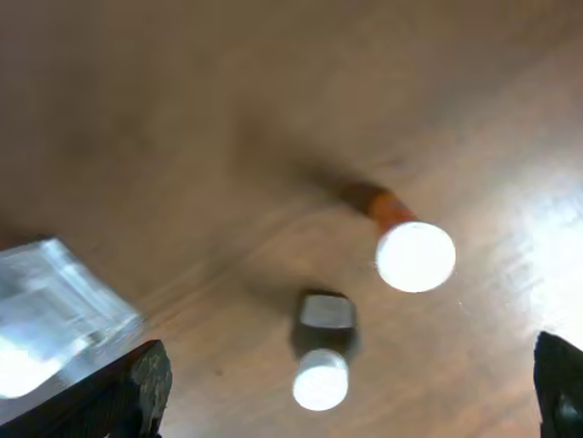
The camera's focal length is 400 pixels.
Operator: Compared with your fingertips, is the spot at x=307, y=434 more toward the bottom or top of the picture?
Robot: bottom
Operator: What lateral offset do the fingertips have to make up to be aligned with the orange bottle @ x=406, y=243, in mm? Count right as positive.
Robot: 33
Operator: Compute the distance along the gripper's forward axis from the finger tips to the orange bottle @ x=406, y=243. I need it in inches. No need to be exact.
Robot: 4
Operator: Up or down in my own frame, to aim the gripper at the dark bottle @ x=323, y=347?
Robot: down
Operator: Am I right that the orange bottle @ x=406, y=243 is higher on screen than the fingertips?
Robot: yes
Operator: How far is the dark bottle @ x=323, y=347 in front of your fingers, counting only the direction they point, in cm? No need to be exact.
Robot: 13
